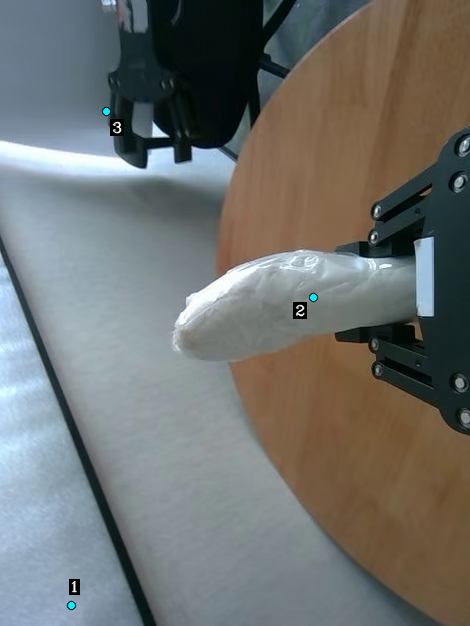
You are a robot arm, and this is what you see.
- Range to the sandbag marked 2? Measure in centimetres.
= 14.8
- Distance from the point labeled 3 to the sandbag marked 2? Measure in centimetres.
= 131.3
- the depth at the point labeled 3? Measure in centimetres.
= 120.2
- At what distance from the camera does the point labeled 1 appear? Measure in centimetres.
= 38.9
